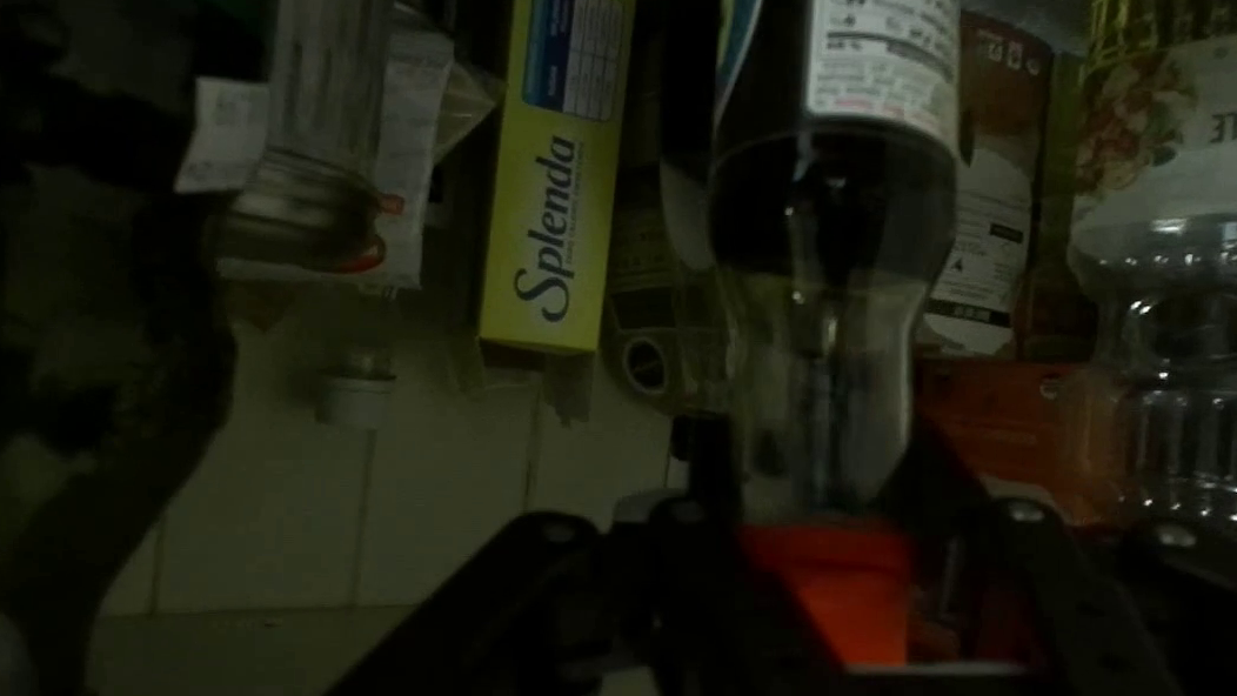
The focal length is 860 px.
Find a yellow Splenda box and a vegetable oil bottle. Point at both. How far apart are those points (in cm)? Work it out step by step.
Yellow Splenda box: at (559, 162), depth ~ 32.1 cm
Vegetable oil bottle: at (1228, 339), depth ~ 25.5 cm
Offset in the image plane ~ 21.5 cm
Depth offset = 32.1 - 25.5 = 6.6 cm
Straight-line distance = sqrt(offset in the image plane**2 + depth offset**2) = sqrt(21.5**2 + 6.6**2) = 22.5 cm
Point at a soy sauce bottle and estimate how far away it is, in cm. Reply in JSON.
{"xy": [829, 211], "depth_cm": 14.3}
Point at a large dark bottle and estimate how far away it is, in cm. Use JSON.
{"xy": [18, 339], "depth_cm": 10.9}
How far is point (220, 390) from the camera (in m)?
0.130
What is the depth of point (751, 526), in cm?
14.4
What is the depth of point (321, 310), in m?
0.363
